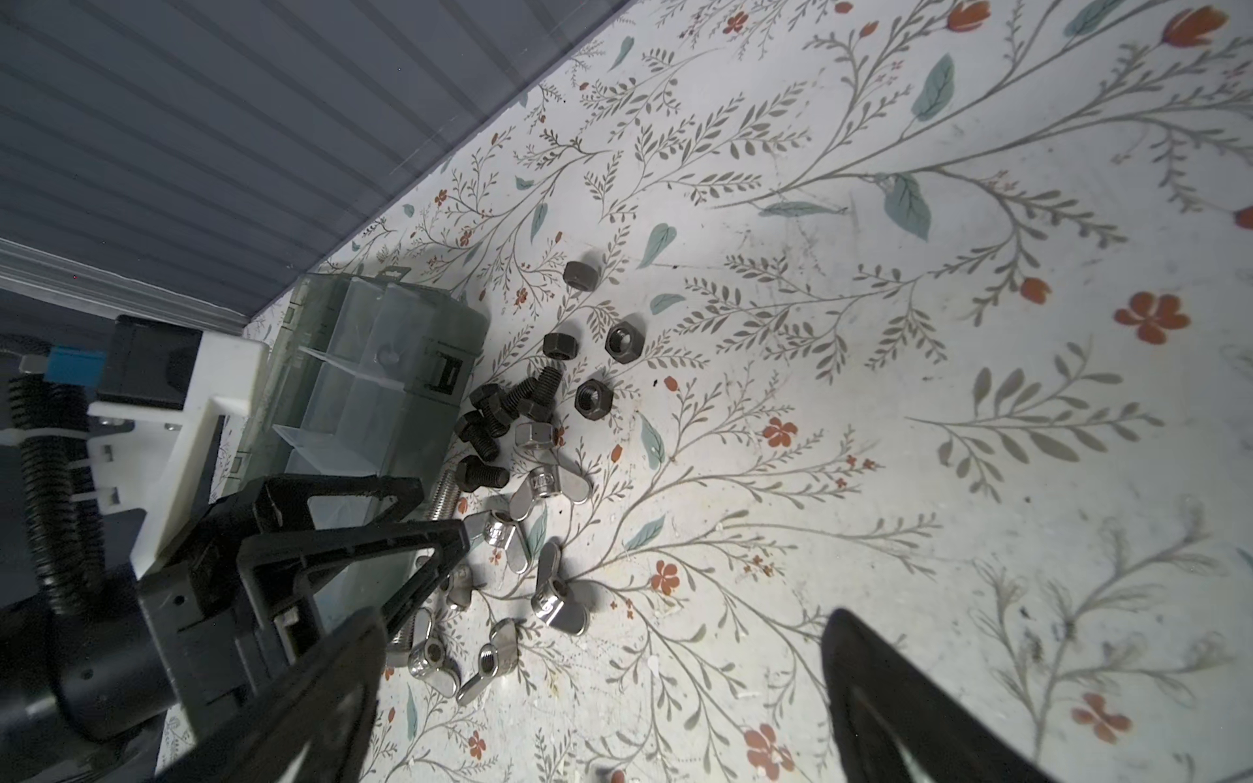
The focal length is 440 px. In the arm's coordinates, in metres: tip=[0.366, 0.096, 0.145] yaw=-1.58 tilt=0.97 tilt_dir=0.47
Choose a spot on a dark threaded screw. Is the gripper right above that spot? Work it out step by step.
Dark threaded screw: pixel (550, 376)
Spot straight below the gripper: (764, 589)
Offset right in the image ~ -0.118 m
Offset up in the image ~ 0.117 m
Image right, in the arm's axes = (cos(yaw), sin(yaw)) = (cos(-1.58), sin(-1.58)) = (-0.009, -1.000)
Image up, in the arm's axes = (-sin(yaw), cos(yaw)) = (1.000, -0.009)
Move = offset right * image right + offset up * image up = -0.118 * (-0.009, -1.000) + 0.117 * (1.000, -0.009) = (0.118, 0.117) m
Target = tip + move = (0.366, 0.096) + (0.118, 0.117) = (0.484, 0.213) m
Length of the move = sqrt(0.118**2 + 0.117**2) = 0.166 m
Lined up (within 0.02 m)? 0.166 >= 0.02, so no
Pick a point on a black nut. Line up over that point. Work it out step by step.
Black nut: pixel (594, 398)
Spot straight below the gripper: (764, 589)
Offset right in the image ~ -0.091 m
Offset up in the image ~ 0.101 m
Image right, in the arm's axes = (cos(yaw), sin(yaw)) = (cos(-1.58), sin(-1.58)) = (-0.009, -1.000)
Image up, in the arm's axes = (-sin(yaw), cos(yaw)) = (1.000, -0.009)
Move = offset right * image right + offset up * image up = -0.091 * (-0.009, -1.000) + 0.101 * (1.000, -0.009) = (0.102, 0.090) m
Target = tip + move = (0.366, 0.096) + (0.102, 0.090) = (0.468, 0.186) m
Length of the move = sqrt(0.102**2 + 0.090**2) = 0.136 m
Lined up before the move (within 0.02 m)? 0.136 >= 0.02, so no
